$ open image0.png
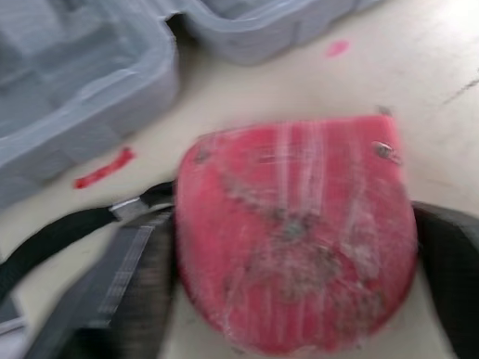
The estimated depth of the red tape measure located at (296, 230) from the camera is 8.1 cm.
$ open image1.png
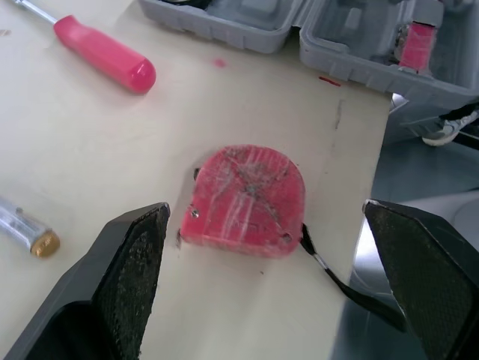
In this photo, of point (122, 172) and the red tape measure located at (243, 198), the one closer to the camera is the red tape measure located at (243, 198).
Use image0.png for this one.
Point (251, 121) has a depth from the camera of 11.1 cm.
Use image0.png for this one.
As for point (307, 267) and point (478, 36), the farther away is point (478, 36).
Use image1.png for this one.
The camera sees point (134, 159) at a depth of 16.5 cm.
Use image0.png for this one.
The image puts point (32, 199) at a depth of 10.6 cm.
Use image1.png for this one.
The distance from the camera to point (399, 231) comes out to 8.2 cm.
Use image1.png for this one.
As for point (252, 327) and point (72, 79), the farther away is point (72, 79).
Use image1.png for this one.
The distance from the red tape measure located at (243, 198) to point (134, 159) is 6.9 cm.
